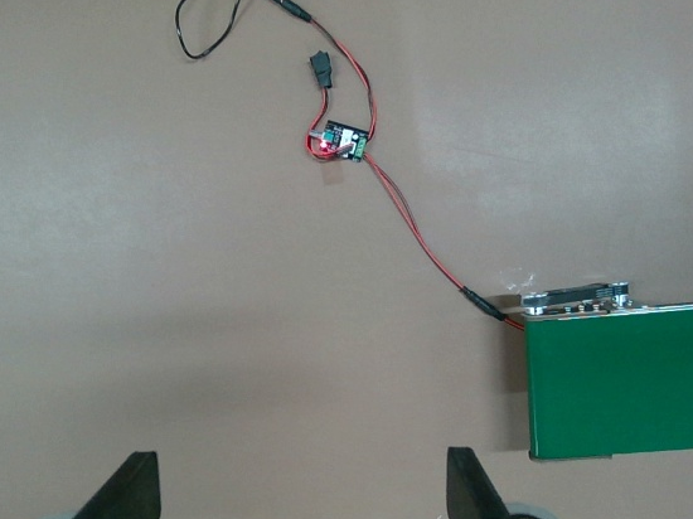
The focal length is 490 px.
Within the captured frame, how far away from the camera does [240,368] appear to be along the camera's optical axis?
23.02 inches

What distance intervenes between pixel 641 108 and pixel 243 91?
1.474 feet

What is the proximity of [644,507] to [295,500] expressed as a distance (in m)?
0.42

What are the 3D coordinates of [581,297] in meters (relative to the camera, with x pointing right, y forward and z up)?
(0.248, 0.518, -0.041)

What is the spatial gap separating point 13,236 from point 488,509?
648 mm

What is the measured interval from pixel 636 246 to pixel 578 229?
0.227ft

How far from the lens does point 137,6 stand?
22.06 inches

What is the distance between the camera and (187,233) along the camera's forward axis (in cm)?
57.6

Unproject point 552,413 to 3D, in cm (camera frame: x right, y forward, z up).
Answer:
(21.6, 51.0, -16.2)

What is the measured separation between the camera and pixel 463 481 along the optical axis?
128 mm

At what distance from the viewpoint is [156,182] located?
0.57 meters

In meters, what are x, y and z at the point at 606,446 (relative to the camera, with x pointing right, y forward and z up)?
(0.272, 0.506, -0.196)

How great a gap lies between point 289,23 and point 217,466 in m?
0.54

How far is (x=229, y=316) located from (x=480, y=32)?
434 mm

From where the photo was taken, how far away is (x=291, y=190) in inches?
22.45

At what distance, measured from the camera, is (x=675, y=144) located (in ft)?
1.82

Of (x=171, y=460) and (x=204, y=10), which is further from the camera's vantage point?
(x=171, y=460)

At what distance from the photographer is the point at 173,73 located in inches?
22.23

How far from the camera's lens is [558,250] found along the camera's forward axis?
0.57 meters
